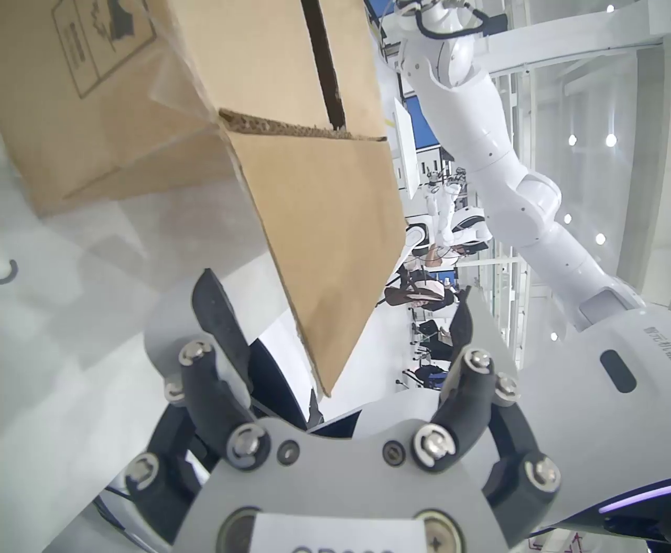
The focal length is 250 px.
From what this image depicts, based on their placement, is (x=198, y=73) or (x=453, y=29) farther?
(x=453, y=29)

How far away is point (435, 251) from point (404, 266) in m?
0.594

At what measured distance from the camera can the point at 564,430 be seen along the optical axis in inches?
11.62

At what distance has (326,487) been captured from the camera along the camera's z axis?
5.3 cm

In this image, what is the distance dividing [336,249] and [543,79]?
23.363ft

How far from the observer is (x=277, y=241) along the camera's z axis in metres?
0.099

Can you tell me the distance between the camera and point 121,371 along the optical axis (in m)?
0.176

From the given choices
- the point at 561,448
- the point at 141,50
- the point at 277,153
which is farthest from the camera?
the point at 561,448

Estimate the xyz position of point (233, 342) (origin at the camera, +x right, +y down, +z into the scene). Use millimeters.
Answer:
(-42, 26, 96)

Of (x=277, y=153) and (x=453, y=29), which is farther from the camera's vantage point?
(x=453, y=29)

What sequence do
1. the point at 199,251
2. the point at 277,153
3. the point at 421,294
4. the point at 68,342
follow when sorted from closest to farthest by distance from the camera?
the point at 277,153, the point at 68,342, the point at 199,251, the point at 421,294

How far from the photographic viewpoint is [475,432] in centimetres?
6.3

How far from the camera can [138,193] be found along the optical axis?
185mm

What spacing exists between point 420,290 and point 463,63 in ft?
8.521

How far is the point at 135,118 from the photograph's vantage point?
3.26 inches

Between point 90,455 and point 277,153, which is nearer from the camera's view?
point 277,153

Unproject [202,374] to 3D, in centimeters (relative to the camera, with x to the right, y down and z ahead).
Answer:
(-4.1, 2.9, 7.1)

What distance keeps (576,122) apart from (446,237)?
5.381 metres

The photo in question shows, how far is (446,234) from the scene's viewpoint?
70.21 inches

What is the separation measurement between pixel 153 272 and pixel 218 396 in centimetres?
18.4

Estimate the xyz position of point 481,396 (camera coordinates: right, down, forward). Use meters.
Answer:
(0.040, 0.034, 0.070)

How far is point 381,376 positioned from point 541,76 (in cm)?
642.5

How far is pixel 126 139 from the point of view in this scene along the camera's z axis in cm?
8.9
